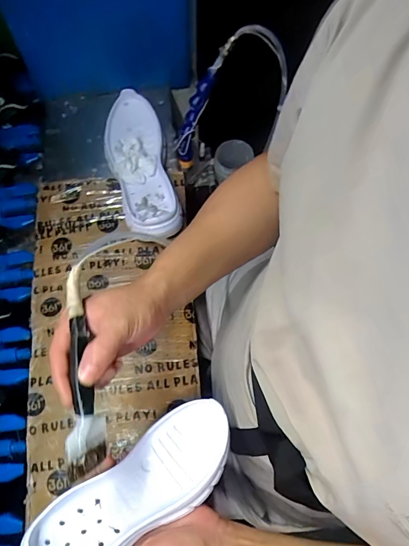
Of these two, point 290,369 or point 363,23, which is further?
point 290,369

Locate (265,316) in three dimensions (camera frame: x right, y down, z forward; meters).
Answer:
(0.059, 0.044, 0.376)

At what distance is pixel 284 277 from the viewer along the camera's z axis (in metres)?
0.348

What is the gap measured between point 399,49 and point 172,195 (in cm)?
40.9

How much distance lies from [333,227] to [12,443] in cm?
51.4

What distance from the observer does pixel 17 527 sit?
0.468 meters

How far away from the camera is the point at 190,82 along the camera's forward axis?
79.2cm

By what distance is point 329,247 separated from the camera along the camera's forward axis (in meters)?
0.293

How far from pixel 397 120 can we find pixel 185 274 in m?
0.209

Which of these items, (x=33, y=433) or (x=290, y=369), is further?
(x=33, y=433)

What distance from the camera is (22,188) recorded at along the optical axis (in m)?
0.711

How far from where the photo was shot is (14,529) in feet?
1.531

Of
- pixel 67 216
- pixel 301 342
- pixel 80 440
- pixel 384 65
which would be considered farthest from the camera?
pixel 67 216

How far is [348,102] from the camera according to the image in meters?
0.275

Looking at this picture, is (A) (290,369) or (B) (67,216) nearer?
(A) (290,369)

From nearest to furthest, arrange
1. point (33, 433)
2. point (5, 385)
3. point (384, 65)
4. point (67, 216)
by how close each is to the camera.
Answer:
point (384, 65), point (33, 433), point (5, 385), point (67, 216)

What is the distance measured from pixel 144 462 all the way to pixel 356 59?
378 mm

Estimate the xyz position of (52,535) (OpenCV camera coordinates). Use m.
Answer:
(-0.138, 0.239, 0.307)

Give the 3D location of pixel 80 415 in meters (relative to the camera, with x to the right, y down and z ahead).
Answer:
(-0.101, 0.116, 0.292)

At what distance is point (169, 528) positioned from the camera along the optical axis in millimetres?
328

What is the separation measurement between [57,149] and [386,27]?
59.1 centimetres

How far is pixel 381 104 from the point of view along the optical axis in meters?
0.261

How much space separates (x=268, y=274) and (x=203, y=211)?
0.394 ft
